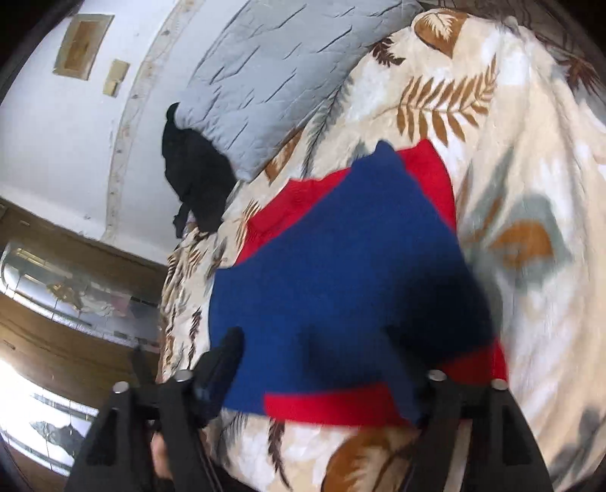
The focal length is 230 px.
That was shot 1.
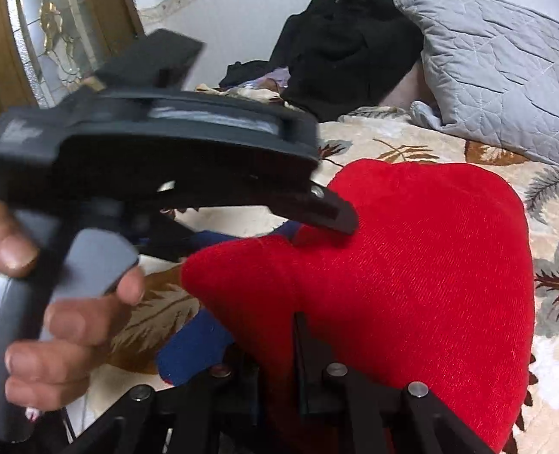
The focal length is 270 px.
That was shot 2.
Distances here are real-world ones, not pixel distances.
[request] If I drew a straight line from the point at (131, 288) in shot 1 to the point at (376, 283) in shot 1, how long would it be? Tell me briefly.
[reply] 150.3 centimeters
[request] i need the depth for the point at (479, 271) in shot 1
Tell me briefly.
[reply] Close to 11.4 centimeters.
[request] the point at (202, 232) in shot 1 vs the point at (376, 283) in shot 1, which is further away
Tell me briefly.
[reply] It's the point at (202, 232) in shot 1.
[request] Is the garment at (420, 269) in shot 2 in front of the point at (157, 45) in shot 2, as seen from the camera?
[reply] no
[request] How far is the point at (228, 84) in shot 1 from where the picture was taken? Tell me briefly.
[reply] Close to 36.6 centimeters.
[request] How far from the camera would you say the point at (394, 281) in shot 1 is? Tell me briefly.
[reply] 15.2 centimeters.
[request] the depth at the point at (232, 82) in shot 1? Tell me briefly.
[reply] Approximately 36.1 centimeters.
